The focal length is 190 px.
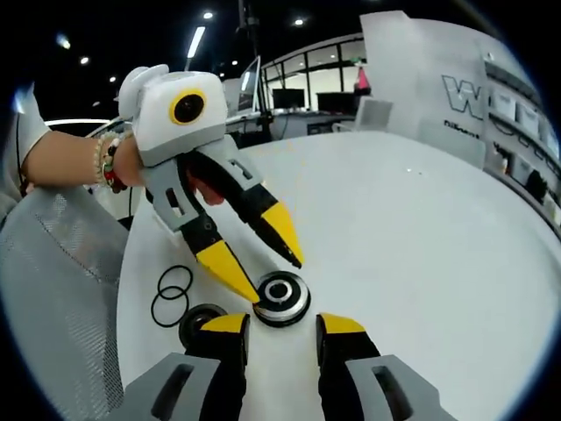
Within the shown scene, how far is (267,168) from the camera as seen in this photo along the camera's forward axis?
390mm

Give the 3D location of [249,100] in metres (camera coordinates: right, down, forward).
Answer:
(-0.133, -0.493, 0.613)

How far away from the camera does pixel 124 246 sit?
22.8 centimetres

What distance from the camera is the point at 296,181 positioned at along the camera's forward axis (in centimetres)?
32.2

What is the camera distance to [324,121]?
75.04 inches

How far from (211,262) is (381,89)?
2.556m

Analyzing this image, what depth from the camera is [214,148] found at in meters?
0.137

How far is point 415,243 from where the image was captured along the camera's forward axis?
0.173 meters

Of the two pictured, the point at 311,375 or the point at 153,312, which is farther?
the point at 153,312

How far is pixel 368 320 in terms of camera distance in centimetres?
11.5

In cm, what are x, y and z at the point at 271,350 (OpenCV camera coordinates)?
(-0.8, 8.7, 10.6)

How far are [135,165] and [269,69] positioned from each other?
5585 mm

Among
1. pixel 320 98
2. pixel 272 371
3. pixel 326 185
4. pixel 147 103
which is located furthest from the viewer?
pixel 320 98

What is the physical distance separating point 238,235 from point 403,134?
7.577 feet

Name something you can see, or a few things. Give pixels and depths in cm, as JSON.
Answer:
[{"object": "wheel", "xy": [280, 299], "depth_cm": 11.7}]

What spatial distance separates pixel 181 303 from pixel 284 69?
524.1cm

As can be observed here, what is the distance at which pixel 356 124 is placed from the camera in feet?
4.507

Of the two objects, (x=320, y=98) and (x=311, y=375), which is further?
(x=320, y=98)
